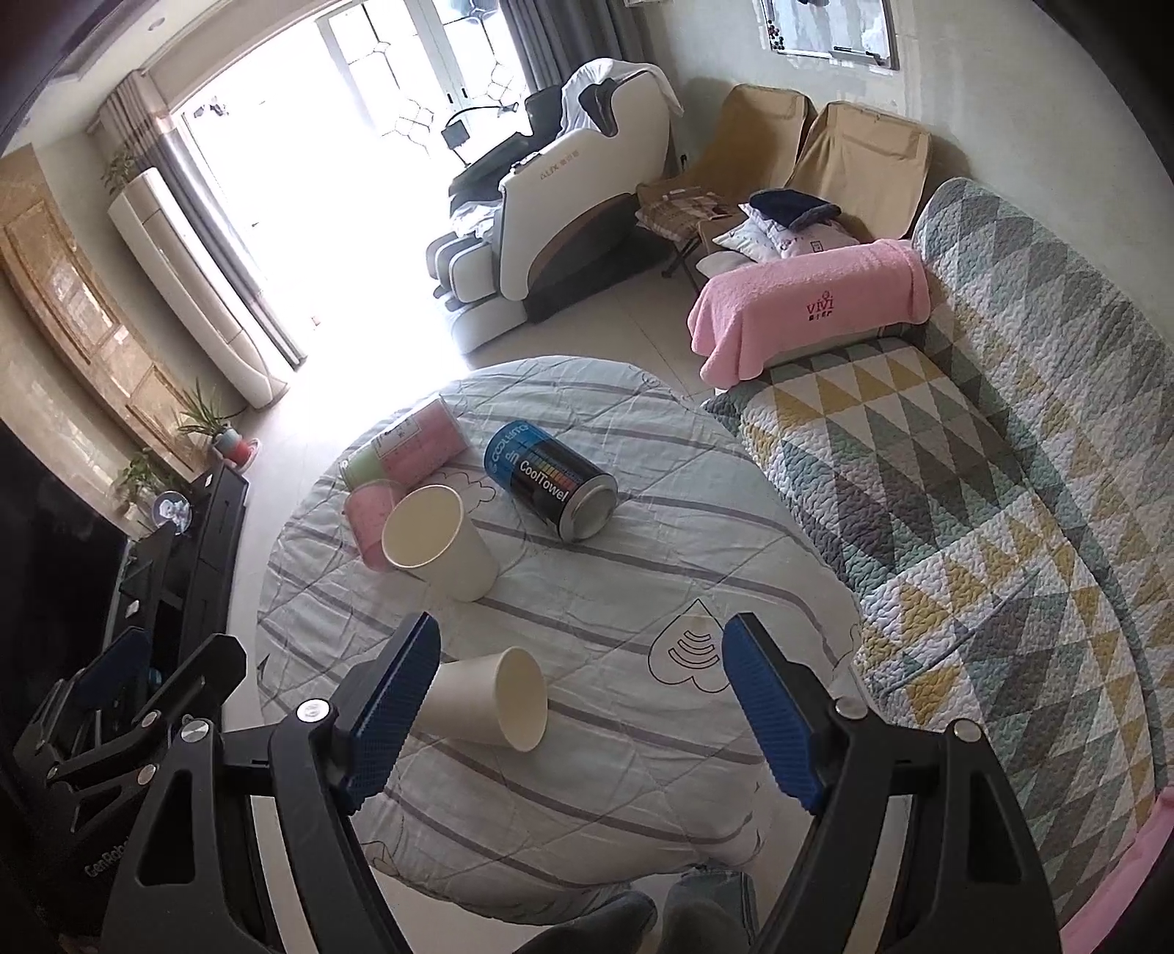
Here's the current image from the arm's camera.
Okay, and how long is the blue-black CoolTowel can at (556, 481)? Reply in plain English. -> Best guess, 12.4 centimetres.
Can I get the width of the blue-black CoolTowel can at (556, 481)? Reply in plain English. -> I'd say 5.9 centimetres.
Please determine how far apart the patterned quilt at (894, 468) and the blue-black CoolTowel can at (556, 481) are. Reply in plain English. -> My estimate is 71.3 centimetres.
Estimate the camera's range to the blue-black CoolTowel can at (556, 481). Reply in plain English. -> Estimated at 35.4 centimetres.
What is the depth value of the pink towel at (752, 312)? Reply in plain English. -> I'd say 77.4 centimetres.
